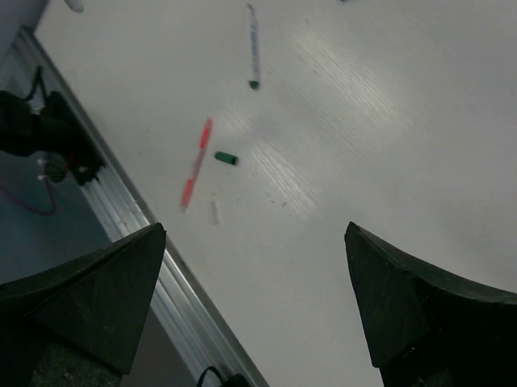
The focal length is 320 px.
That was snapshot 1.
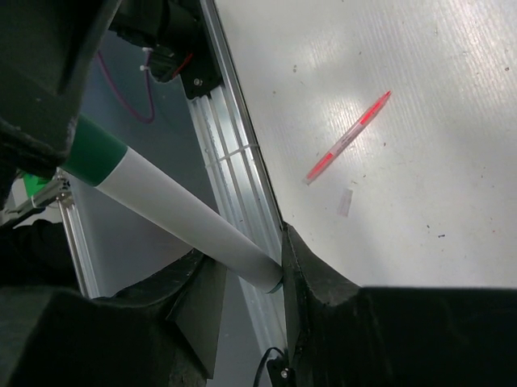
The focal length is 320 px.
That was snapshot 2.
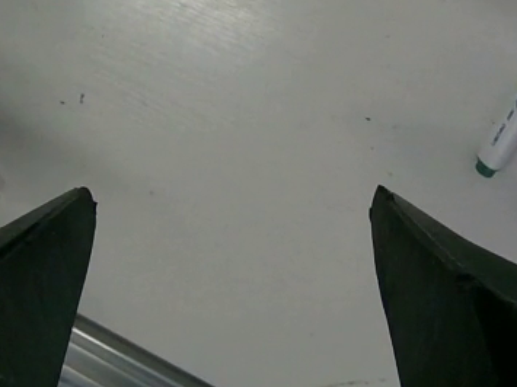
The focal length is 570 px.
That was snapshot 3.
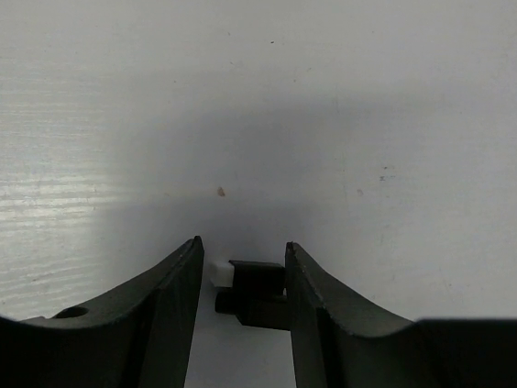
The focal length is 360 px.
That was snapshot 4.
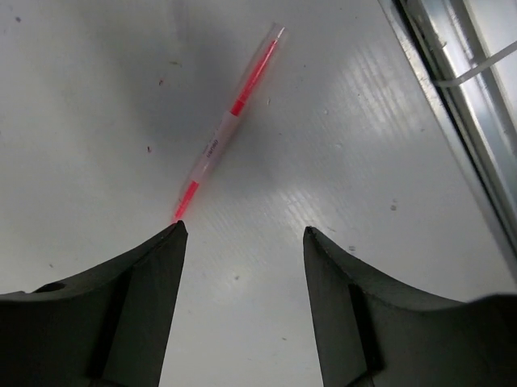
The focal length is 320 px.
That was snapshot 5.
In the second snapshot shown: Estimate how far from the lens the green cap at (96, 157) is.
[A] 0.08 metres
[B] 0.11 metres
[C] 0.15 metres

A

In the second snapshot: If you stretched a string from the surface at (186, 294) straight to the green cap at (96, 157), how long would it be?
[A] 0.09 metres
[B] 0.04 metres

B

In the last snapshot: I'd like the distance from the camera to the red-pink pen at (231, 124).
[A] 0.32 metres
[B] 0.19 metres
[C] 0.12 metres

B

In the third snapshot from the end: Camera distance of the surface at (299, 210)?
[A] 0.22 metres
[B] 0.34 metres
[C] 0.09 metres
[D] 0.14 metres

B

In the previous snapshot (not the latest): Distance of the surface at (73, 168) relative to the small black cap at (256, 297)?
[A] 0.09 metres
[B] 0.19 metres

A

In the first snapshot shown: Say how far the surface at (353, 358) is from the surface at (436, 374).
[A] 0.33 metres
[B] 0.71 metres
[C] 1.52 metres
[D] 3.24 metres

A

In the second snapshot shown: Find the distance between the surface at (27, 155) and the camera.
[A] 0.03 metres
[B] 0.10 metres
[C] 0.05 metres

C

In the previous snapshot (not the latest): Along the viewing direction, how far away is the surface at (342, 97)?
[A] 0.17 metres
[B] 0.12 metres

A

